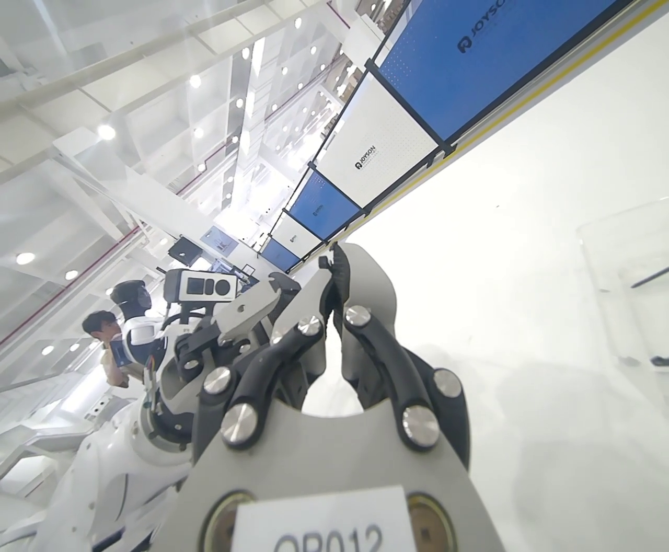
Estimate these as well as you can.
how far away is point (389, 170) from the camera in this shot
I need it in meters. Round it.
2.4
how far away is point (351, 116) from the camera in this shot
I need it in meters. Round it.
2.1
how far away is point (502, 49) from the camera in this shot
I need it in meters. Round it.
1.2
how far away is point (285, 61) from the camera in this shot
I need it in meters. Round it.
4.6
how far away is point (483, 217) from the camera in this shot
I need it in meters. Round it.
0.3
how far away is point (387, 138) from the camera in this shot
I need it in meters. Round it.
2.1
